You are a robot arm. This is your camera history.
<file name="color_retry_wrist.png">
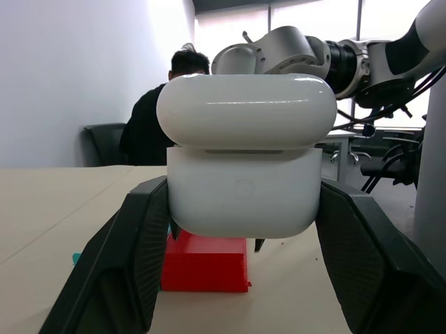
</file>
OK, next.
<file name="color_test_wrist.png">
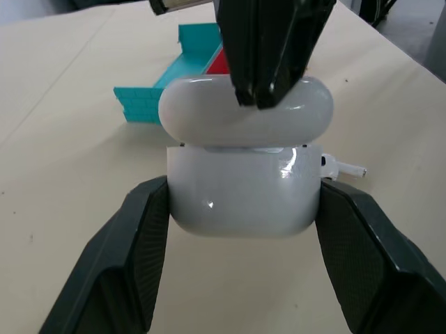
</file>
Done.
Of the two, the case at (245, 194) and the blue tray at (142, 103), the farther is the blue tray.
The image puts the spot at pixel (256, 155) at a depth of 8 cm.
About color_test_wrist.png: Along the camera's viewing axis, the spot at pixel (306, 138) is 8 cm out.
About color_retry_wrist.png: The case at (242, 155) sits 8 cm from the camera.
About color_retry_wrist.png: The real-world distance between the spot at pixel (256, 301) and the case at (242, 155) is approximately 19 cm.
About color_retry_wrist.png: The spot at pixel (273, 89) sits 8 cm from the camera.
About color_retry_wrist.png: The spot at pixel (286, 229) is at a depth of 9 cm.
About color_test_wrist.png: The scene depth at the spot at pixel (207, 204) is 8 cm.
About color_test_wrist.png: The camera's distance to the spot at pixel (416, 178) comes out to 18 cm.
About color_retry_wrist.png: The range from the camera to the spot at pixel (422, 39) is 28 cm.
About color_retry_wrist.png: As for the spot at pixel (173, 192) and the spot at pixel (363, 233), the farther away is the spot at pixel (173, 192).
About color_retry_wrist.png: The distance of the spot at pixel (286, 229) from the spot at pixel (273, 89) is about 4 cm.
